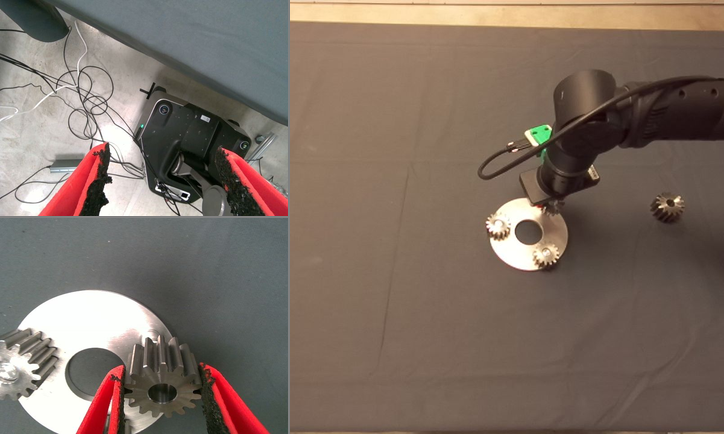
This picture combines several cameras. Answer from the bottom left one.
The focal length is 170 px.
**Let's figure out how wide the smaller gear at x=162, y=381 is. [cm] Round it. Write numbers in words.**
Four centimetres

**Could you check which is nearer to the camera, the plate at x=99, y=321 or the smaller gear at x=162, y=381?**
The smaller gear

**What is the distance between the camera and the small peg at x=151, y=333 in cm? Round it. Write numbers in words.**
Thirteen centimetres

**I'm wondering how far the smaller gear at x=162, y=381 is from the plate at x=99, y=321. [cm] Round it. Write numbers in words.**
Seven centimetres

